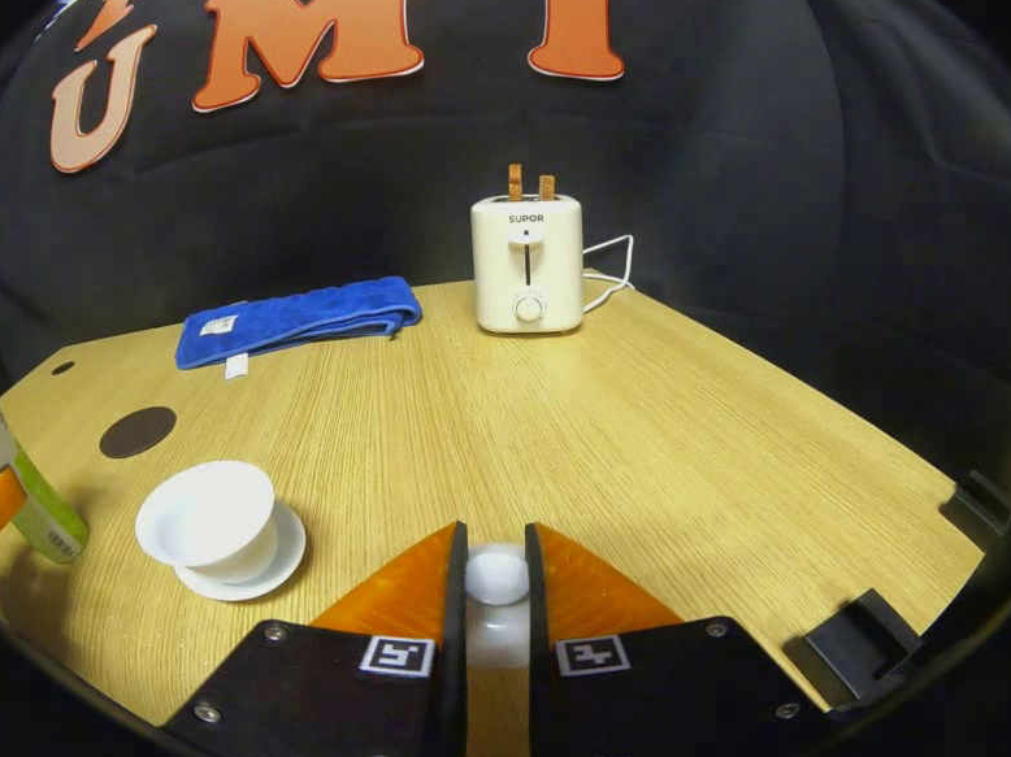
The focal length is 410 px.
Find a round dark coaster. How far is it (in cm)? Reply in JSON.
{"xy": [143, 426], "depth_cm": 29.7}
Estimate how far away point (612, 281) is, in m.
0.663
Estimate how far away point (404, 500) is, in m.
0.230
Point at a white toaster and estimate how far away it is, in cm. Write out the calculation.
Position in the image: (524, 231)
Endpoints: (474, 263), (581, 263)
Apparent size = 581 − 474 = 107 px
Real size ≈ 11.9 cm
Depth = focal length × real size ÷ apparent size = 410 × 11.9 ÷ 107 = 45.6 cm
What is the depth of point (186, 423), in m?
0.308
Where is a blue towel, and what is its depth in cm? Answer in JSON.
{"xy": [368, 307], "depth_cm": 51.8}
